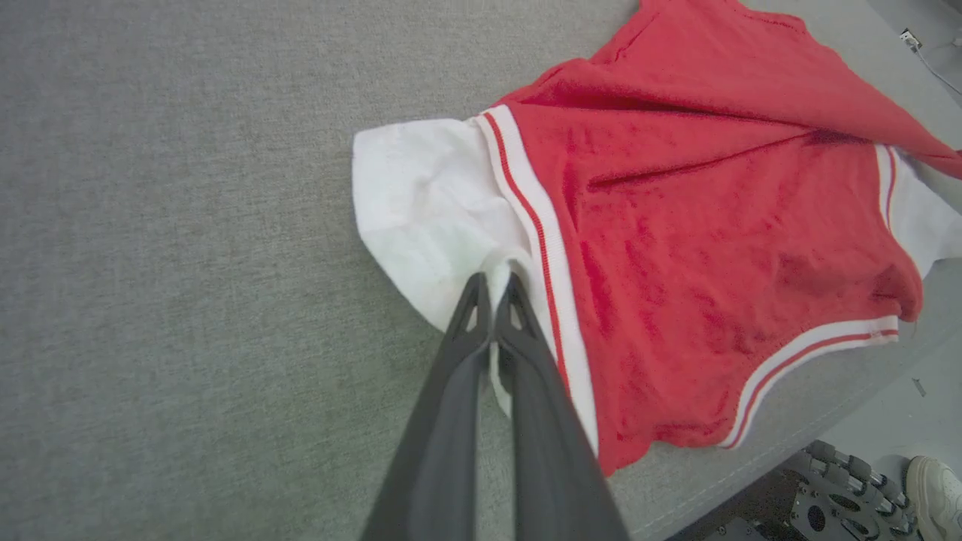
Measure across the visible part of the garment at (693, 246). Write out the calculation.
Actual size ≈ 19.4 cm
Edges: (570, 61), (781, 377)
Size in the image = √((781 - 570)² + (377 - 61)²) = 380 px
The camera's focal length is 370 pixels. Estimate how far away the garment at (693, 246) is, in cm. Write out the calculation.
Distance = focal length · actual size / size in the image = 370 · 19.4 / 380 = 18.9 cm
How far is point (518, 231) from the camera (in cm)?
15.1
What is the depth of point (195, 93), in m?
0.15
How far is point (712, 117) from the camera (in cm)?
20.8
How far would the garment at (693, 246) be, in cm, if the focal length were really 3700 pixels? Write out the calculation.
Distance = focal length · actual size / size in the image = 3700 · 19.4 / 380 = 188.9 cm
